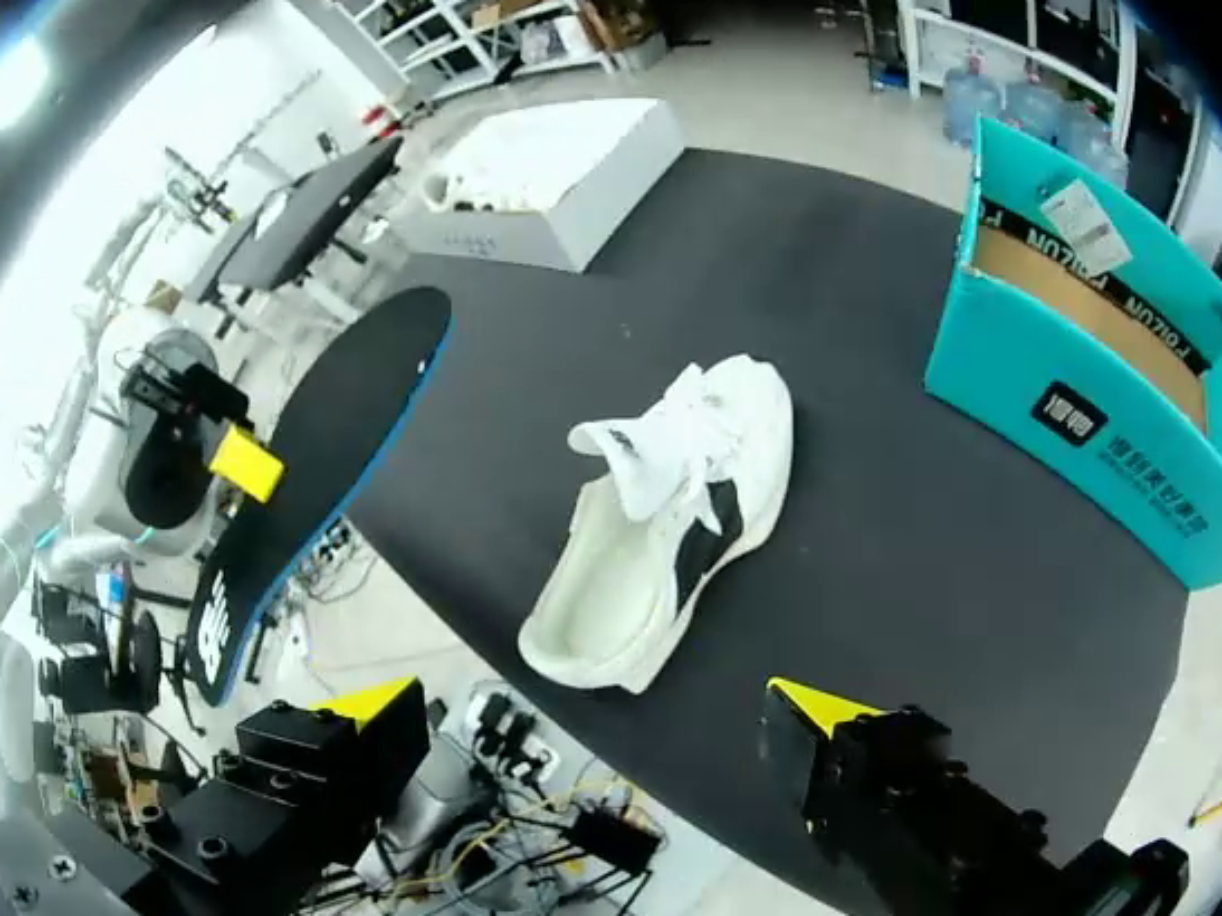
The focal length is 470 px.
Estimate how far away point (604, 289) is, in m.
0.493
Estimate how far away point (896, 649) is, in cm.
29.7
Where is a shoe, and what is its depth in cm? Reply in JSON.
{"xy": [686, 501], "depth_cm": 29.6}
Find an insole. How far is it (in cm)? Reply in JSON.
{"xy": [342, 412], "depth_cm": 19.1}
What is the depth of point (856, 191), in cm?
40.9
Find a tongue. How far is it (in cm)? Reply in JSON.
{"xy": [646, 468], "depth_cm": 26.4}
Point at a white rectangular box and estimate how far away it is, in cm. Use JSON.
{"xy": [566, 170], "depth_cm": 44.6}
